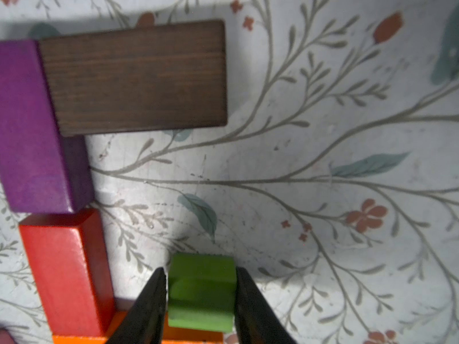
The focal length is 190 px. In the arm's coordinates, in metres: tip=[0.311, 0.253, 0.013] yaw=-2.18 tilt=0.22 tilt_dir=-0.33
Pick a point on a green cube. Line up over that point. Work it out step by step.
Green cube: at (201, 291)
Where the gripper would land: (203, 278)
Gap right in the image ≈ -0.001 m
Gap up in the image ≈ 0.004 m
Image right, in the arm's axes = (cos(yaw), sin(yaw)) = (cos(-2.18), sin(-2.18)) = (-0.572, -0.820)
Image up, in the arm's axes = (-sin(yaw), cos(yaw)) = (0.820, -0.572)
Move = gap right × image right + gap up × image up = -0.001 × (-0.572, -0.820) + 0.004 × (0.820, -0.572) = (0.004, -0.001) m
Goal = tip + move = (0.311, 0.253) + (0.004, -0.001) = (0.315, 0.252) m
Distance to move = √(0.004² + (-0.001)²) = 0.004 m
Already lined up (within 0.02 m)? 0.004 < 0.02, so yes
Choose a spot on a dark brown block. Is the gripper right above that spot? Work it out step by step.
Dark brown block: at (132, 76)
Where the gripper would land: (203, 278)
Gap right in the image ≈ -0.023 m
Gap up in the image ≈ 0.084 m
Image right, in the arm's axes = (cos(yaw), sin(yaw)) = (cos(-2.18), sin(-2.18)) = (-0.572, -0.820)
Image up, in the arm's axes = (-sin(yaw), cos(yaw)) = (0.820, -0.572)
Move = gap right × image right + gap up × image up = -0.023 × (-0.572, -0.820) + 0.084 × (0.820, -0.572) = (0.082, -0.029) m
Goal = tip + move = (0.311, 0.253) + (0.082, -0.029) = (0.393, 0.224) m
Distance to move = √(0.082² + (-0.029)²) = 0.087 m
Lined up (within 0.02 m)? 0.087 ≥ 0.02, so no
